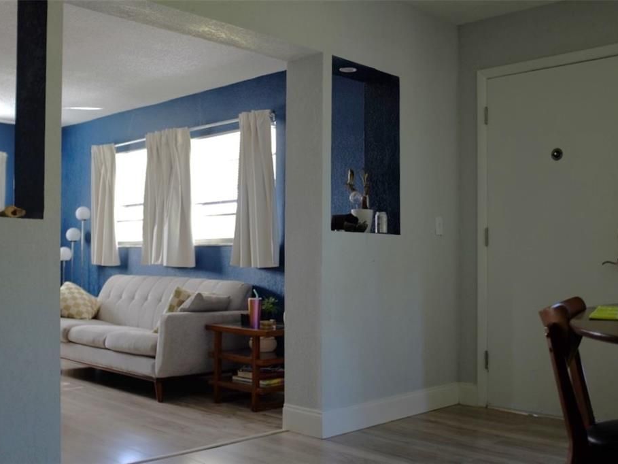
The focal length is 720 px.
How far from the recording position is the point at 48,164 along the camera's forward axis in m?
2.86

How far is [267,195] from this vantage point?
5701mm

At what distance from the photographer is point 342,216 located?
4.08 meters

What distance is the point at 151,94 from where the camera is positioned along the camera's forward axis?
662 cm

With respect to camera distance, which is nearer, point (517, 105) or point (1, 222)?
point (1, 222)

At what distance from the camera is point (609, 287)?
4.10 m

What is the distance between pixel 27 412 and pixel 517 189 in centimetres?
310

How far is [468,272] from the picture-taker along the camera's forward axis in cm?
473

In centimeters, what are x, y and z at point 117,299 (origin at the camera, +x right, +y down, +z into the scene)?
(-177, 63, 673)

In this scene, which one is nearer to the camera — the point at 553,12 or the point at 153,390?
the point at 553,12

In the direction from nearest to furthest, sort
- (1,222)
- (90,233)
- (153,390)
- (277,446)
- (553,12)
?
(1,222), (277,446), (553,12), (153,390), (90,233)

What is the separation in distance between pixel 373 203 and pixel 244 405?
66.7 inches

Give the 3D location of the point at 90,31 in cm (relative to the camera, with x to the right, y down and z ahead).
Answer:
(-144, -132, 477)

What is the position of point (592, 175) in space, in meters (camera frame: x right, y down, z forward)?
(1.65, -0.33, 4.18)

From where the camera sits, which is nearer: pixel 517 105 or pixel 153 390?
pixel 517 105

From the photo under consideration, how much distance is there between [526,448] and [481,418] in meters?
0.67

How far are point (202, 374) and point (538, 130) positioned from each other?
2.84 metres

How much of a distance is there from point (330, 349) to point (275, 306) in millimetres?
1742

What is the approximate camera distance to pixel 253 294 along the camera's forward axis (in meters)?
5.81

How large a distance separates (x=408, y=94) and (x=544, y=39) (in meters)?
0.89

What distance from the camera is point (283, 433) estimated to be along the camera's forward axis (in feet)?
12.9

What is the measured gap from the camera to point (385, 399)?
4.20 meters

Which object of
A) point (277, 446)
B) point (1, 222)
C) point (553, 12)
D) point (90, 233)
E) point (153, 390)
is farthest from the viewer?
point (90, 233)
